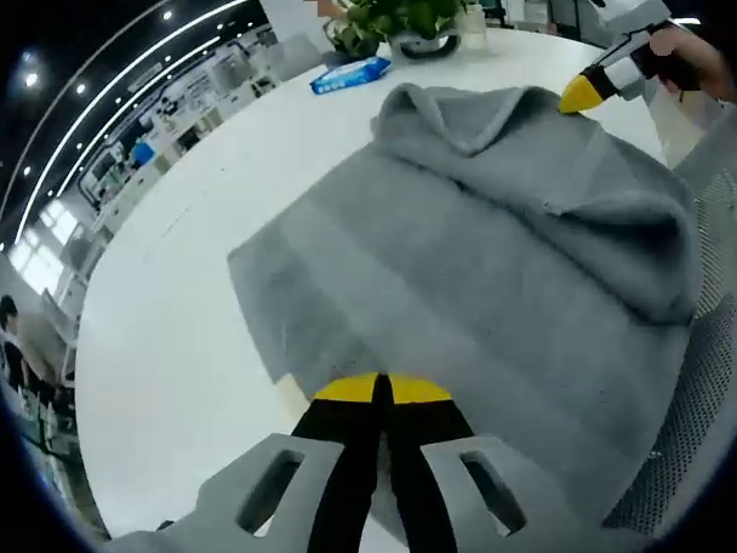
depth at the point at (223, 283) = 21.0 cm.
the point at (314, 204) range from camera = 22.5 cm.
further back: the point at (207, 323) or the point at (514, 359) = The point at (207, 323).
